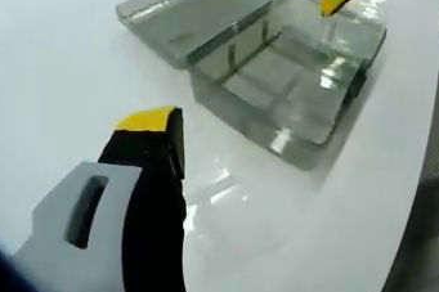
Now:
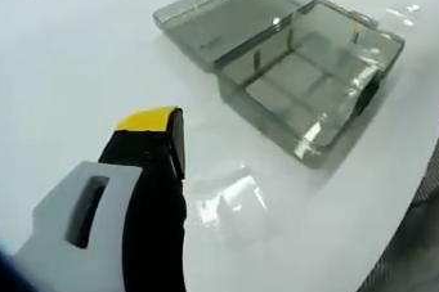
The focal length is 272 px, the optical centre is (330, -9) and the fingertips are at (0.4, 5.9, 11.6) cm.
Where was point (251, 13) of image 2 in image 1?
[221, 6]
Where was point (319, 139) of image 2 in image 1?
[311, 136]
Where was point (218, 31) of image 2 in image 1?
[187, 25]
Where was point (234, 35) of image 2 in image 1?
[205, 28]
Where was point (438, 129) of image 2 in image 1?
[428, 122]
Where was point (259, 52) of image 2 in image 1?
[233, 45]
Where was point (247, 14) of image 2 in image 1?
[217, 7]
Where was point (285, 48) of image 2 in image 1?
[260, 41]
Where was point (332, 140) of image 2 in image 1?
[327, 138]
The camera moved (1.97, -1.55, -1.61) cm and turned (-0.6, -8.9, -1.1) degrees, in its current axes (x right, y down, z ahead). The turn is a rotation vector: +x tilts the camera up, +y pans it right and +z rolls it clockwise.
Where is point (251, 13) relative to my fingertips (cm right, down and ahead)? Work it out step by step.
Match in image 1: (221, 6)
Lens distortion: too large to triangulate
Estimated depth ≈ 31.1 cm
Right of the camera ≈ -9.4 cm
Down from the camera ≈ 2.7 cm
From the fingertips = (right, down, depth) - fingertips = (-9.4, 2.7, 31.1) - (0.4, 5.9, 11.6) = (-9.8, -3.2, 19.5) cm
Would closing now pinch that exact spot? no
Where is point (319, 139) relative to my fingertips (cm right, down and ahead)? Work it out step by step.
Match in image 1: (311, 136)
Lens distortion: significant, but it mostly cancels in the depth
With the camera's turn undone = (311, 136) rotated by (0.6, 8.9, 1.1) degrees = (351, 132)
Disparity in x = 351 - 319 = 32 px
Pixels from centre = 351 - 330 = 21 px
Depth = (focal length × move right - pixels from centre × move ahead) / disparity = (272 × 1.97 - 21 × (-1.61)) / 32 = (535.84 - (-33.81)) / 32 = 569.65 / 32 = 17.8 cm
Right of the camera ≈ -0.8 cm
Down from the camera ≈ 10.9 cm
From the fingertips = (right, down, depth) - fingertips = (-0.8, 10.9, 17.8) - (0.4, 5.9, 11.6) = (-1.2, 5.0, 6.2) cm
Would closing now pinch that exact spot? no
